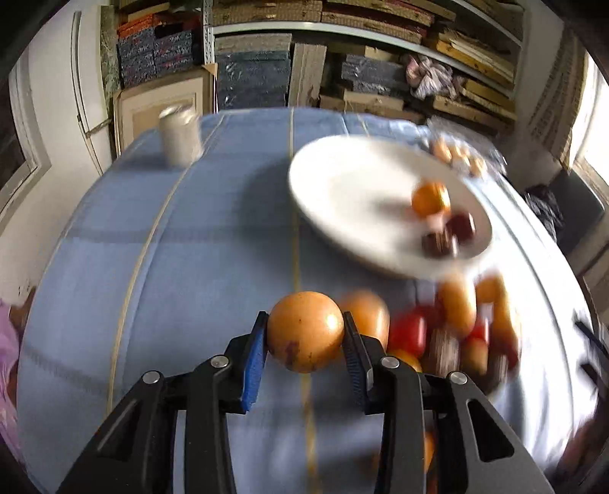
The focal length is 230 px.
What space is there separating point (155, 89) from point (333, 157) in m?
1.21

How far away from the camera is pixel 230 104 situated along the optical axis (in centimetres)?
103.6

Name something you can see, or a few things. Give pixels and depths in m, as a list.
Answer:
- orange fruit [305, 331]: 0.099 m

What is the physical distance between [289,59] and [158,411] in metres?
1.35

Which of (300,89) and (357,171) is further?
(300,89)

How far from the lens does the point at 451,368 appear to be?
0.13m

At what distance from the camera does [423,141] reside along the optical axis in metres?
0.45

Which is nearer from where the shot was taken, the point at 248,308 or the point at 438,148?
the point at 248,308

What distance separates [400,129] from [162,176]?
0.51m

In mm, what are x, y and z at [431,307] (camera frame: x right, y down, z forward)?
(95, 37, 157)

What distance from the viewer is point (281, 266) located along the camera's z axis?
8.07 inches

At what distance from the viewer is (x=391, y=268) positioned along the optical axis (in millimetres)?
175

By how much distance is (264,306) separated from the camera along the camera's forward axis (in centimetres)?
18.0

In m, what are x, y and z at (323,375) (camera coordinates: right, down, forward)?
(0.012, 0.082, 0.150)

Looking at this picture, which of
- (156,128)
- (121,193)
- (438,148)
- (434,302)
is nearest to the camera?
(434,302)

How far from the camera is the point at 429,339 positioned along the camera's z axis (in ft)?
0.49

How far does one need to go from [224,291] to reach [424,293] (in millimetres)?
178

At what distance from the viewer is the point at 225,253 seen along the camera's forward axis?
209 mm
